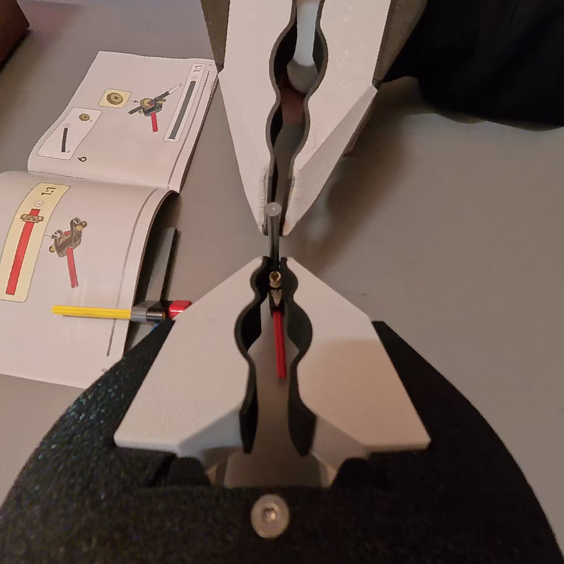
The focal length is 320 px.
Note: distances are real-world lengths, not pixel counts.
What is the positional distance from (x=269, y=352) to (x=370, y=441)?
10.8 cm

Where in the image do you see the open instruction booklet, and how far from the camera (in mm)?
[56, 243], 170 mm

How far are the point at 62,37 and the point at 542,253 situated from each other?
40.6 centimetres

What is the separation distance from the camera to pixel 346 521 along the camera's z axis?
4.8 cm

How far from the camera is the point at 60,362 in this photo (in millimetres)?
158

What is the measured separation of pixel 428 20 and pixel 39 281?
275 mm

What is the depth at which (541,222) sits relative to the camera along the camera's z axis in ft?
0.701

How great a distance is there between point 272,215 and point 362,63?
6.7 centimetres

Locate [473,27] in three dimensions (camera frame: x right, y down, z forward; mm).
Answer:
(119, -158, 212)

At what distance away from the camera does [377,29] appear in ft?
0.420

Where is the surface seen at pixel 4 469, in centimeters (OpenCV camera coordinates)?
(-12.6, 8.6, 13.9)

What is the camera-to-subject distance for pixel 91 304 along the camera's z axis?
164mm

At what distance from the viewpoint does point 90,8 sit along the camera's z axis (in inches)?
11.91

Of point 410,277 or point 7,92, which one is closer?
point 410,277

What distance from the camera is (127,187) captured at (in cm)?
19.7

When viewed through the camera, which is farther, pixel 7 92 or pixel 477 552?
pixel 7 92

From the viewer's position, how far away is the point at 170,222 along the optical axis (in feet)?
0.667

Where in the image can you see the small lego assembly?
[276,285]
